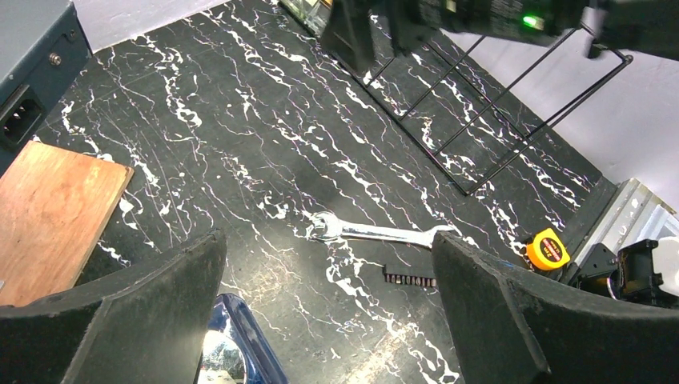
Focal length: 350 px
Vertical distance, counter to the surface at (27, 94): 28 centimetres.
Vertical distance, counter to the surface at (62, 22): 29 centimetres.
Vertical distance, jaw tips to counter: 32 centimetres.
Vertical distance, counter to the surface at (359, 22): 28 centimetres.
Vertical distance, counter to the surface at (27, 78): 29 centimetres.
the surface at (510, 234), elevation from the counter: 0 centimetres.
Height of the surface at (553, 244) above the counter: 2 centimetres.
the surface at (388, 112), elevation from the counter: 0 centimetres.
